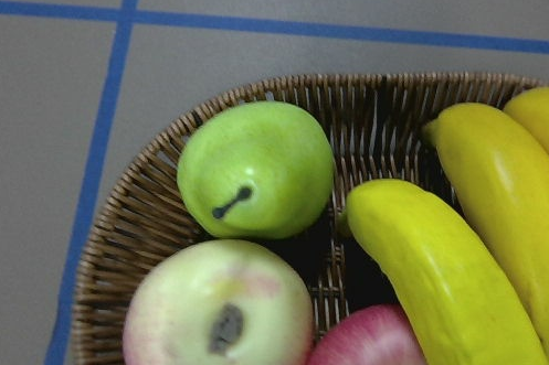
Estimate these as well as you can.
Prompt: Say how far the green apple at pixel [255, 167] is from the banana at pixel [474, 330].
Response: 10.3 centimeters

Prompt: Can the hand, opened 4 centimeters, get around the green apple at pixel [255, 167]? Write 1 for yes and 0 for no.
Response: 0

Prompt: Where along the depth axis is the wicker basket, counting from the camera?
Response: 28.9 centimeters

